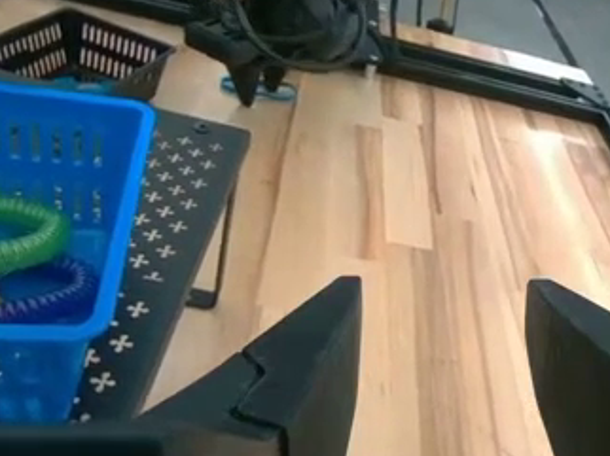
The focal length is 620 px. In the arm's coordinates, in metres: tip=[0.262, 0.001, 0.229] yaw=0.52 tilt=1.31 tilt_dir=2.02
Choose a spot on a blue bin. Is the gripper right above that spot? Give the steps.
Blue bin: at (44, 144)
Spot straight below the gripper: below the image
Gap right in the image ≈ -0.127 m
Gap up in the image ≈ 0.118 m
Image right, in the arm's axes = (cos(yaw), sin(yaw)) = (cos(0.52), sin(0.52)) = (0.868, 0.497)
Image up, in the arm's axes = (-sin(yaw), cos(yaw)) = (-0.497, 0.868)
Move = gap right × image right + gap up × image up = -0.127 × (0.868, 0.497) + 0.118 × (-0.497, 0.868) = (-0.169, 0.039) m
Target = tip + move = (0.262, 0.001) + (-0.169, 0.039) = (0.093, 0.040) m
Distance to move = √((-0.169)² + 0.039²) = 0.173 m
Lined up (within 0.02 m)? 0.173 ≥ 0.02, so no
